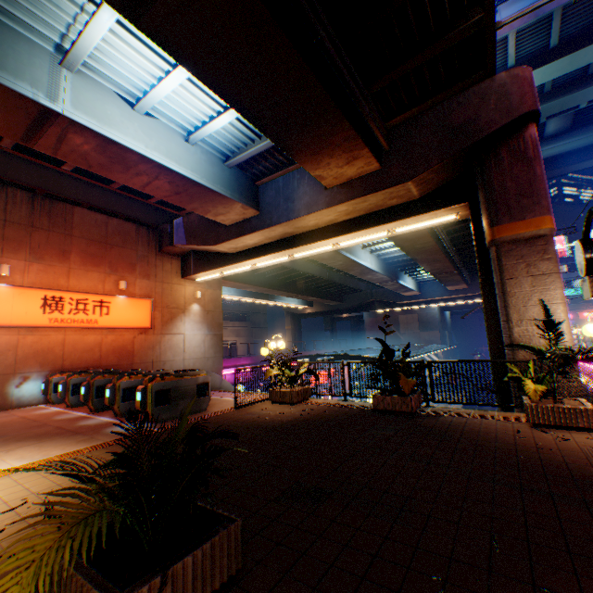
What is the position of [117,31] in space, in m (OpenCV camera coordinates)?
(-4.16, -6.16, 6.88)

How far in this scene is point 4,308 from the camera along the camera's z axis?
446 inches

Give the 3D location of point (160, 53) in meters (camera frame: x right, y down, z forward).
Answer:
(-3.41, -6.10, 7.44)

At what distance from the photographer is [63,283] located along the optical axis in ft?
43.2

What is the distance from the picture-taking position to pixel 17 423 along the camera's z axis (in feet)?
28.4

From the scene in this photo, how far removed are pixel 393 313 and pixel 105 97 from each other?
49032mm

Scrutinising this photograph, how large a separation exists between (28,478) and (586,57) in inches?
1546

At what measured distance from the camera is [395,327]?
1997 inches

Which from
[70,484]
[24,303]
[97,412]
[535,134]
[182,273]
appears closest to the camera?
[70,484]

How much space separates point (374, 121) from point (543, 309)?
6616 mm

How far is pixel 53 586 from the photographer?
214cm

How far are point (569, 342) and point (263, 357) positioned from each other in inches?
989

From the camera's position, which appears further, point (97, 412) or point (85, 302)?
point (85, 302)

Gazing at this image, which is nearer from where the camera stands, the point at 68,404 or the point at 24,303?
the point at 68,404

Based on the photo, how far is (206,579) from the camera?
2.22m

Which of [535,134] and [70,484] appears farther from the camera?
[535,134]

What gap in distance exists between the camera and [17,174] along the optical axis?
12367mm

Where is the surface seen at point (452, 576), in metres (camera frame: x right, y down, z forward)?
(1.26, 2.26, 2.39)

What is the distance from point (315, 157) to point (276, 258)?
6.25 m

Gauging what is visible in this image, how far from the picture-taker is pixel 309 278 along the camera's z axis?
1334 inches

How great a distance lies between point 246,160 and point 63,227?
9.00m

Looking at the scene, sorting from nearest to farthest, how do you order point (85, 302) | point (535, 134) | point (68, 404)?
point (535, 134) < point (68, 404) < point (85, 302)

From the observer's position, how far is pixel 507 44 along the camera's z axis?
23.4m
